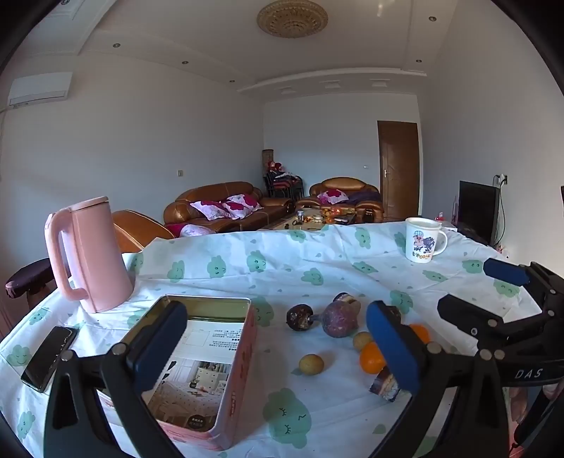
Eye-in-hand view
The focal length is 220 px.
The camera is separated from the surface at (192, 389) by 18.5 cm.
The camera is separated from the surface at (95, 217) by 29.5 cm.
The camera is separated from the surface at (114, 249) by 34.7 cm.
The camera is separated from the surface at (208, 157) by 323.2 cm.
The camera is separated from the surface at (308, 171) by 450.0 cm.
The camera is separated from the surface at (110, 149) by 173.6 cm.
